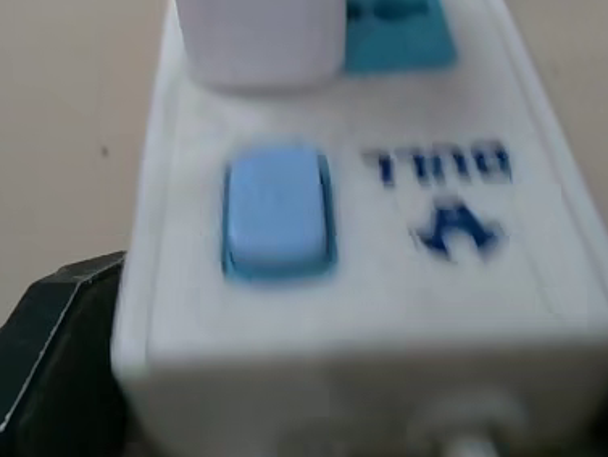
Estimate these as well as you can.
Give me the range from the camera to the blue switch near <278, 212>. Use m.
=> 0.074 m
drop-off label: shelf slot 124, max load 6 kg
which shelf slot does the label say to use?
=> the label says shelf slot 124.
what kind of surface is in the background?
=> a plain beige surface
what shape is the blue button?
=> a rounded rectangle
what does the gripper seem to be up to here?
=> it seems to be moving in close to a white device, maybe to press its button.
